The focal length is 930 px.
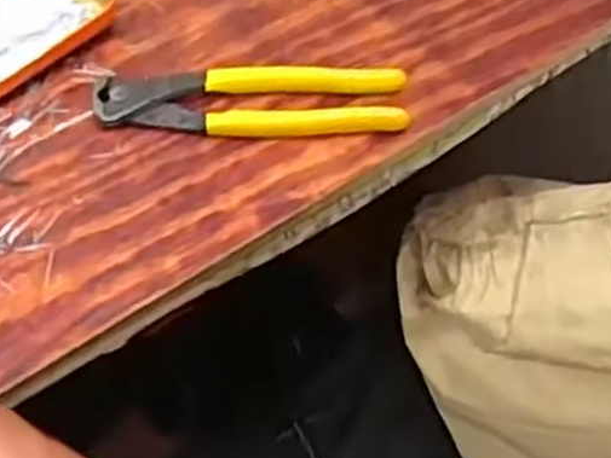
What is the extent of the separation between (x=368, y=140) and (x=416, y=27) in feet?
0.301

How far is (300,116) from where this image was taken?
19.71 inches

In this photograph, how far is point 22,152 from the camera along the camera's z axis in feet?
1.614

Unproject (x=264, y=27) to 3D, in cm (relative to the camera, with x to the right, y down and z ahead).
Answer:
(-2.4, -12.0, 54.9)

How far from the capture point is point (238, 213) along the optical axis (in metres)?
0.476

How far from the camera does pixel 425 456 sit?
4.041 feet

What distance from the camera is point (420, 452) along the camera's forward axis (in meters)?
1.229

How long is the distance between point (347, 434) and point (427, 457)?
0.114 m

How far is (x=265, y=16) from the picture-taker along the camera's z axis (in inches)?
21.82

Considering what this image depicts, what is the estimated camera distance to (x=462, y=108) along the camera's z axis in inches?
20.63

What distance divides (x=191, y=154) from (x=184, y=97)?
0.036 metres

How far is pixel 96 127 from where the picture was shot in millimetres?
501

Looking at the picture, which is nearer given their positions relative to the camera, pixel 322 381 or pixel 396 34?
pixel 396 34

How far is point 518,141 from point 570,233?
1.310 feet

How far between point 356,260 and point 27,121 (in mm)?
705

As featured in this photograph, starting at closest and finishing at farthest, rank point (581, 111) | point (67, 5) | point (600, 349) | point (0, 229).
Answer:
point (0, 229)
point (67, 5)
point (600, 349)
point (581, 111)

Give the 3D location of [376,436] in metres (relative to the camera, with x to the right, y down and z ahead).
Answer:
(0.092, 0.270, 1.216)

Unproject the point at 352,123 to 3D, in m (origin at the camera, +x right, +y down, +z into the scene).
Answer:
(0.025, -0.057, 0.503)

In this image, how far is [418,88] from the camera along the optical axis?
518mm

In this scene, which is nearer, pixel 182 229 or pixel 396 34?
pixel 182 229

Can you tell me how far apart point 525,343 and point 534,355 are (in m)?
0.024

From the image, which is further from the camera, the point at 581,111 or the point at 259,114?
the point at 581,111

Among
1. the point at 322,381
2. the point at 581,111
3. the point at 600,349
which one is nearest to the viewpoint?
the point at 600,349
